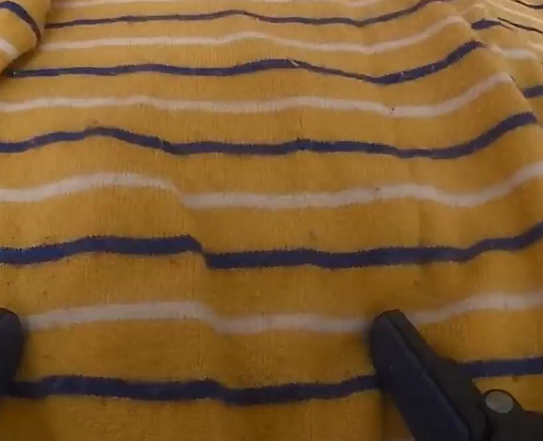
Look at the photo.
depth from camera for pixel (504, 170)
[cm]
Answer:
That's 12.5 centimetres.
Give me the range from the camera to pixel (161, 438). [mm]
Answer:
The camera is 85 millimetres from pixel (161, 438).
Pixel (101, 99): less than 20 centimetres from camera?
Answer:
yes
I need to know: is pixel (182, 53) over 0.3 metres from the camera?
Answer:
no
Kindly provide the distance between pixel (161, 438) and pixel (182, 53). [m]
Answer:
Roughly 0.138 metres.
